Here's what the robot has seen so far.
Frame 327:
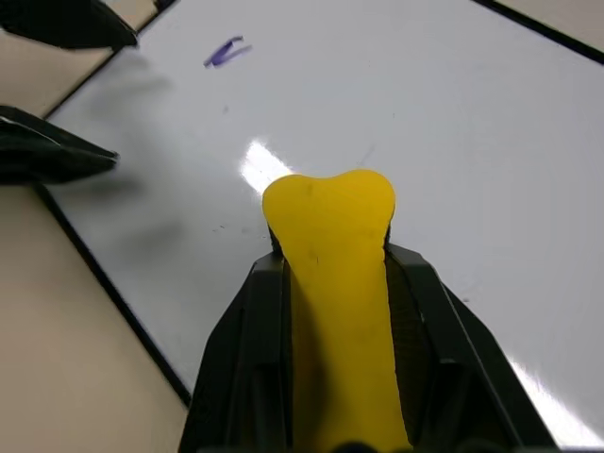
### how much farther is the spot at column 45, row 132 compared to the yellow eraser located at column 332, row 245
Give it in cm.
3 centimetres

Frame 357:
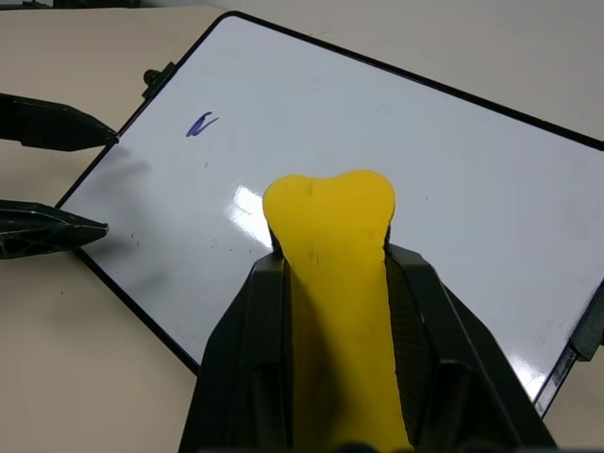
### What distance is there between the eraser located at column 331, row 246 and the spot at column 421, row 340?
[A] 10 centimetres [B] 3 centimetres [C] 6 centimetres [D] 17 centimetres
[B]

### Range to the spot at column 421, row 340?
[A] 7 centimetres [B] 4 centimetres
[A]

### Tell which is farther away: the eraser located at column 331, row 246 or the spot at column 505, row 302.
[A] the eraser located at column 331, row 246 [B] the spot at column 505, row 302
[B]

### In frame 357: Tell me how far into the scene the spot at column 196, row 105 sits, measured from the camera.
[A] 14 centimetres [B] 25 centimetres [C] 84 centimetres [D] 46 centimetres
[B]

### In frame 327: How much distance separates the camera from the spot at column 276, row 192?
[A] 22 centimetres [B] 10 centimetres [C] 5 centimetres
[B]

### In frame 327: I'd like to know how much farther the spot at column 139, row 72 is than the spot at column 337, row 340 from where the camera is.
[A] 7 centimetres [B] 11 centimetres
[B]

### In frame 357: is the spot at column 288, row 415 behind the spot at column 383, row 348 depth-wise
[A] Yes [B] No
[B]

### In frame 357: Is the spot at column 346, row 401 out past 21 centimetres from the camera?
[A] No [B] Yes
[A]

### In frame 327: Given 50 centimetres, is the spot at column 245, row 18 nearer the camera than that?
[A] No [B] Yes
[B]

